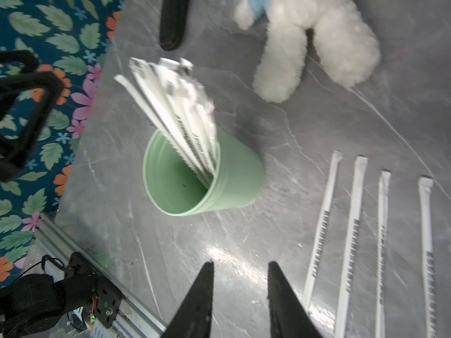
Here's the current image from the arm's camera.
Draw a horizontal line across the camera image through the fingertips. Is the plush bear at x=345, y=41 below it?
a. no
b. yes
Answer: a
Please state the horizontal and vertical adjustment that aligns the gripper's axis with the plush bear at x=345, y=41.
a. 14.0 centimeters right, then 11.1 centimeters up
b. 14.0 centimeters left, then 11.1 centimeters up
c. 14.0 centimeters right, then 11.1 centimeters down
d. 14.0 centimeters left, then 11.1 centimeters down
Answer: a
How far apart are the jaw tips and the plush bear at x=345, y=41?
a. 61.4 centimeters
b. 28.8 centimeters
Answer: b
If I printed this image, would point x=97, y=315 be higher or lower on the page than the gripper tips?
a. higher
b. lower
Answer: b
